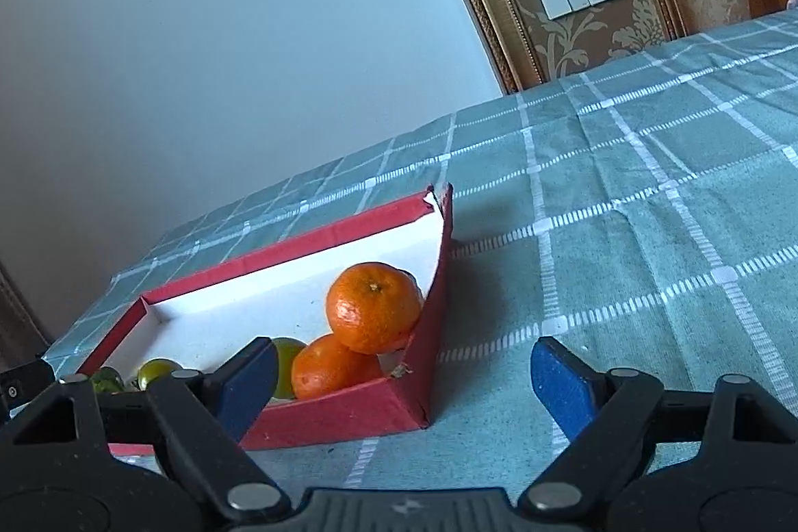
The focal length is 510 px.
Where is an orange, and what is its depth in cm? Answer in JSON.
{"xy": [374, 303], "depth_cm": 22.5}
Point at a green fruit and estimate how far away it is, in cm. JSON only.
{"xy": [294, 346], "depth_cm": 26.9}
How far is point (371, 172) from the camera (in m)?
0.612
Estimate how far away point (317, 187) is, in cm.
65.8
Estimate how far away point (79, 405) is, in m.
0.071
